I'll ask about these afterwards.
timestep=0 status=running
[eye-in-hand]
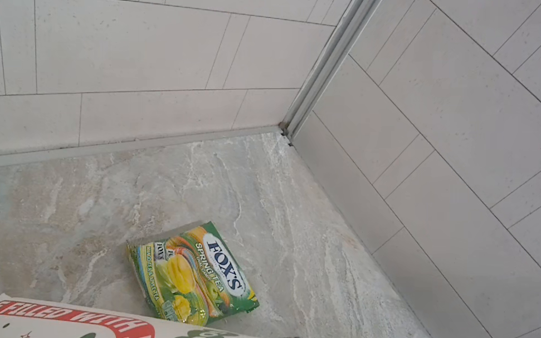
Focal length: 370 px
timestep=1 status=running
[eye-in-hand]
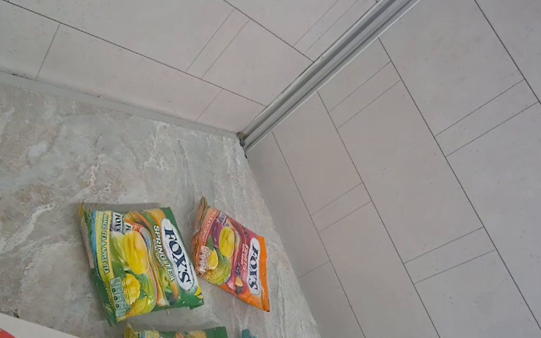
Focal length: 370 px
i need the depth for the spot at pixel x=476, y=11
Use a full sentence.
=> The distance from the camera to the spot at pixel x=476, y=11 is 69.5 cm.
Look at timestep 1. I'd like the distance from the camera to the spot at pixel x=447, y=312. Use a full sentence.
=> Seen from the camera, the spot at pixel x=447, y=312 lies at a depth of 65.4 cm.
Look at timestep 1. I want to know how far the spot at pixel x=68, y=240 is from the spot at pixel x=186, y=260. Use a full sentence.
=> The distance from the spot at pixel x=68, y=240 to the spot at pixel x=186, y=260 is 15.4 cm.
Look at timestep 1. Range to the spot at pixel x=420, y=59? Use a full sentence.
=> The spot at pixel x=420, y=59 appears at a camera distance of 72.9 cm.
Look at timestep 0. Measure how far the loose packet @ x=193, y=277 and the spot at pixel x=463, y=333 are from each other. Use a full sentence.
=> Going straight from the loose packet @ x=193, y=277 to the spot at pixel x=463, y=333 covers 51.6 cm.
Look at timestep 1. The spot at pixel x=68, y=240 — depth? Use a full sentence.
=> Measured from the camera, the spot at pixel x=68, y=240 is 38.9 cm away.
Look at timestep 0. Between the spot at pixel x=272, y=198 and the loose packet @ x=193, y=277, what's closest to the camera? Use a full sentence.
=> Measured from the camera, the closer of the spot at pixel x=272, y=198 and the loose packet @ x=193, y=277 is the loose packet @ x=193, y=277.
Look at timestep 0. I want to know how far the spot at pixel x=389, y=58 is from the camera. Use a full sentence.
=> The spot at pixel x=389, y=58 has a depth from the camera of 73.7 cm.
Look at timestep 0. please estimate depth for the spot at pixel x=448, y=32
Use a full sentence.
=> Judging by eye, the spot at pixel x=448, y=32 is 67.4 cm from the camera.
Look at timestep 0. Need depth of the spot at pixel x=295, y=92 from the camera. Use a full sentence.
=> Judging by eye, the spot at pixel x=295, y=92 is 84.0 cm from the camera.
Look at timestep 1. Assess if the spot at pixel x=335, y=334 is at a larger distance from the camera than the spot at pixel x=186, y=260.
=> Yep.
